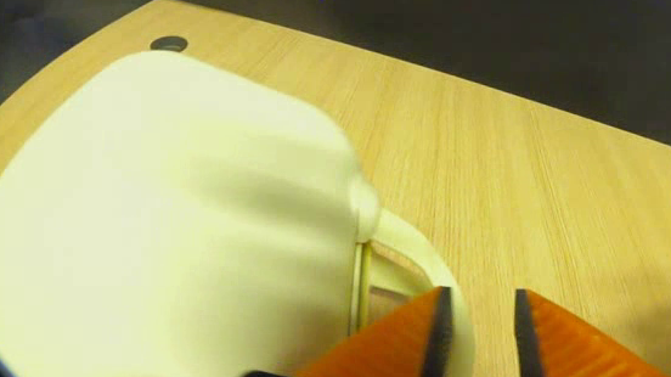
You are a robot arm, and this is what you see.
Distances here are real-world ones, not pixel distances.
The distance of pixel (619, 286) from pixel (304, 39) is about 0.57 meters.
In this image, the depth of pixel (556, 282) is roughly 0.34 meters.
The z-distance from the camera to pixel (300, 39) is 0.55 meters.
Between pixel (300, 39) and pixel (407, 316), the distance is 0.52 meters.
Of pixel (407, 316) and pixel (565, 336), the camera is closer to pixel (565, 336).
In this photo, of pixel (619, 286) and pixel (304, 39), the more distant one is pixel (304, 39).
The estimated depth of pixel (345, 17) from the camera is 0.52 meters.
